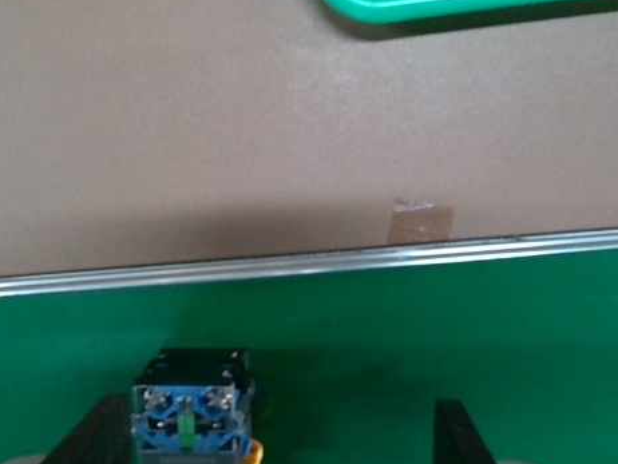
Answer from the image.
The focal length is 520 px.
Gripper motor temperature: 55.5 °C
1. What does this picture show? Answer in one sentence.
A small blue and black component sits on a green surface between the gripper's dark fingers, with a metal strip separating the green area from a brownish surface that has a green plastic item at its far edge.
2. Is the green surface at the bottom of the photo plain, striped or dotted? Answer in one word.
Plain
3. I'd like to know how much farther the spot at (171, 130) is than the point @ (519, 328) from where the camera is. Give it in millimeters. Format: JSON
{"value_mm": 65}
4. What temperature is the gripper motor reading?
The gripper motor is reading 55.5 °C.
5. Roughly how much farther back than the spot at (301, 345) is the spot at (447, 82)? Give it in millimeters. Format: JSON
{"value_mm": 48}
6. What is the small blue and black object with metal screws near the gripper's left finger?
An electrical contact block or switch part
